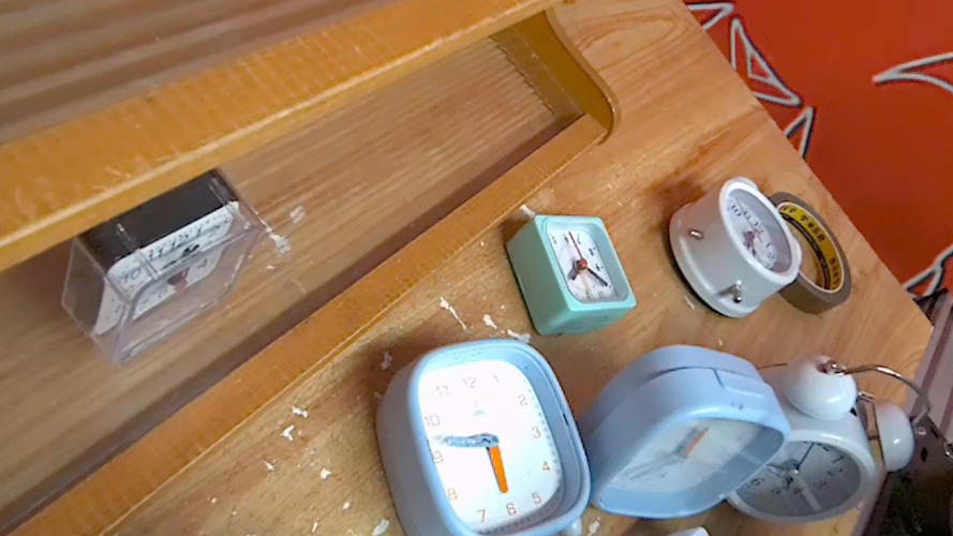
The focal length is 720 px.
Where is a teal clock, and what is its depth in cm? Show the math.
Position in the image: (561, 253)
Edges: (551, 215), (589, 330)
Apparent span = sqrt((589 - 551)^2 + (330 - 215)^2) = 121 px
Real span: about 6.7 cm
Depth = focal length * real span / apparent span = 720 * 6.7 / 121 = 39.9 cm
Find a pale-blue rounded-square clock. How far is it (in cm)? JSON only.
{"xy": [481, 449], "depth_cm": 33.5}
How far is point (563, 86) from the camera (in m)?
0.510
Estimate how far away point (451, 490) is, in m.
0.317
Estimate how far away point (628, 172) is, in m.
0.540
